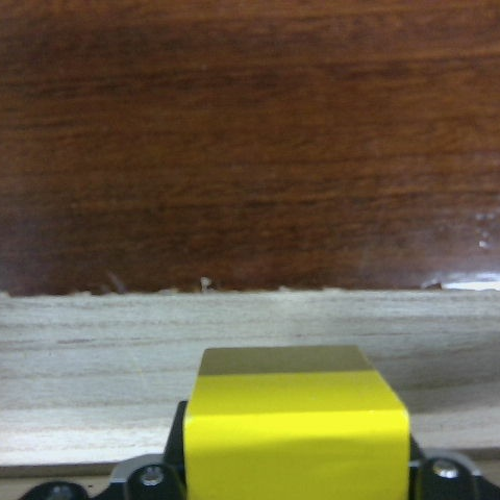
Looking down the gripper's axis, the fingertips are behind the drawer at x=66, y=375 by 4.3 cm.
The distance separating the block at x=294, y=427 from the fingertips is 5.0 cm.
